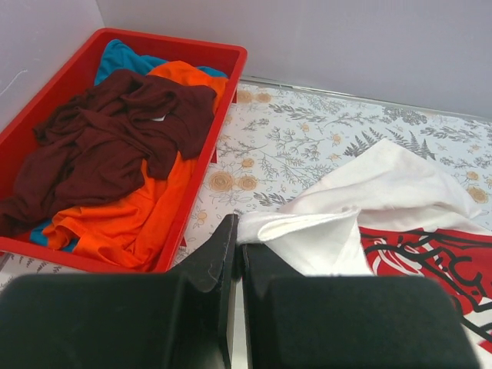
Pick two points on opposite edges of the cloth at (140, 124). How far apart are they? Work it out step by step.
Actual size ≈ 30.0 cm
Opposite edges: (16, 179), (214, 92)
Size in the image = sqrt((214 - 16)^2 + (179 - 92)^2) = 216 px
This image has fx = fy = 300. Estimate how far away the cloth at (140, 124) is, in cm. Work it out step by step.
Distance = focal length * actual size / size in the image = 300 * 30.0 / 216 = 41.7 cm
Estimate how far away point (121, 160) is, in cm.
40.1
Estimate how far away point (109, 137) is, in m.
0.419
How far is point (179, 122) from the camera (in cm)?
47.2
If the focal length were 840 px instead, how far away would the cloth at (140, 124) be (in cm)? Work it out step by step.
Distance = focal length * actual size / size in the image = 840 * 30.0 / 216 = 116.7 cm
